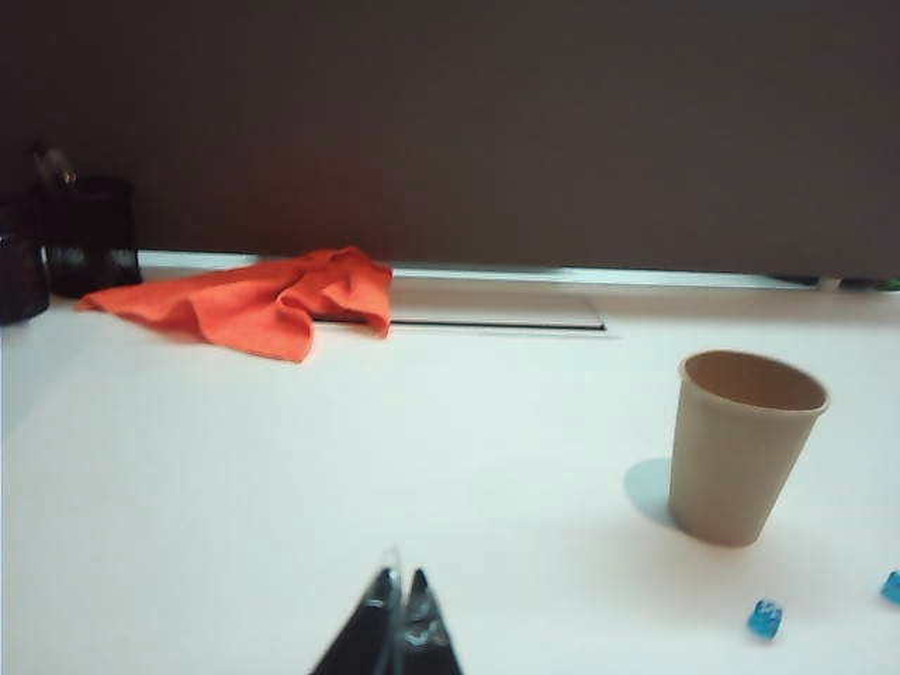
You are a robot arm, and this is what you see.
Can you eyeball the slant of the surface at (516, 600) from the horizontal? approximately 0°
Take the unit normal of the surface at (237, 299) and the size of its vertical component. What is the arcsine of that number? approximately 40°
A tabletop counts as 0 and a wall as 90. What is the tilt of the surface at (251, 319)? approximately 13°
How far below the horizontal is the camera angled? approximately 25°
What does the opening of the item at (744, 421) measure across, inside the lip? approximately 6.9 cm
